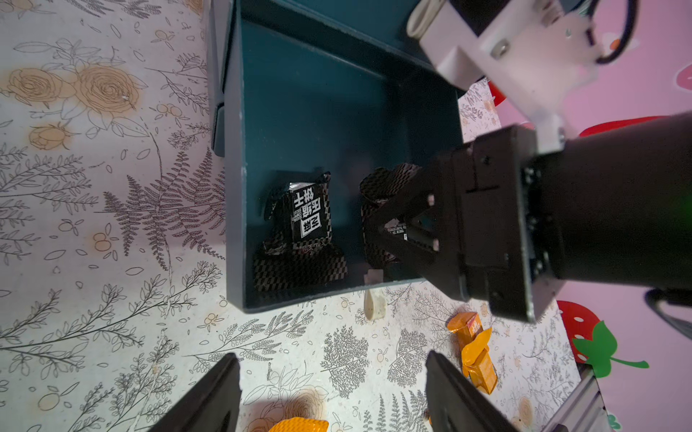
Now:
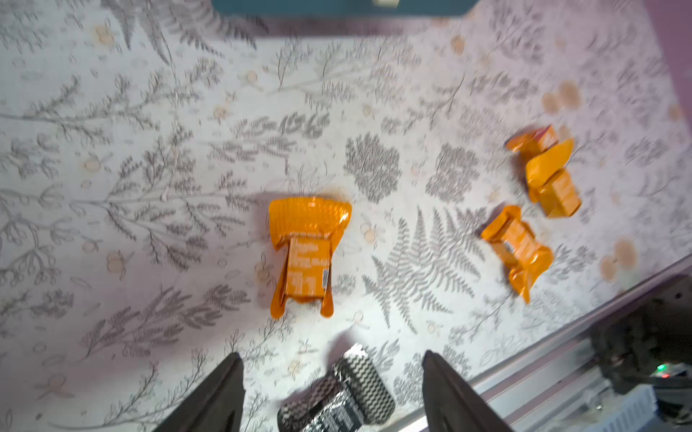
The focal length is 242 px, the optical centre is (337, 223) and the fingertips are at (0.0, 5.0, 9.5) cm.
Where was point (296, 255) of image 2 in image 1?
out of view
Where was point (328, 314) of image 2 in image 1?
out of view
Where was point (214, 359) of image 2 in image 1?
out of view
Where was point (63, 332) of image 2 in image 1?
out of view
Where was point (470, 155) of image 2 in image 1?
[422, 337]
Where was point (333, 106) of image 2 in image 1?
[317, 302]
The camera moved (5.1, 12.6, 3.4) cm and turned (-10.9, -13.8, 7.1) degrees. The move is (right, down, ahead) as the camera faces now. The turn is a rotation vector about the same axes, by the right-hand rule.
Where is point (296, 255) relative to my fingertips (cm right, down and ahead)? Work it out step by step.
In image 1: out of view, so can't triangulate
Depth by eye ≈ 18.2 cm
Right of the camera ≈ -3.0 cm
Down from the camera ≈ 2.2 cm
From the fingertips = (right, down, depth) − fingertips = (-3.0, 2.2, 18.2) − (0.0, 5.0, 9.5) = (-3.0, -2.8, 8.7) cm
Would the fingertips close on that exact spot? no
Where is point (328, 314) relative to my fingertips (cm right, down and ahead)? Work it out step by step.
In image 1: out of view, so can't triangulate
Depth by eye ≈ 18.3 cm
Right of the camera ≈ -0.6 cm
Down from the camera ≈ 6.4 cm
From the fingertips = (right, down, depth) − fingertips = (-0.6, 6.4, 18.3) − (0.0, 5.0, 9.5) = (-0.6, 1.4, 8.8) cm
Would the fingertips close on that exact spot? no
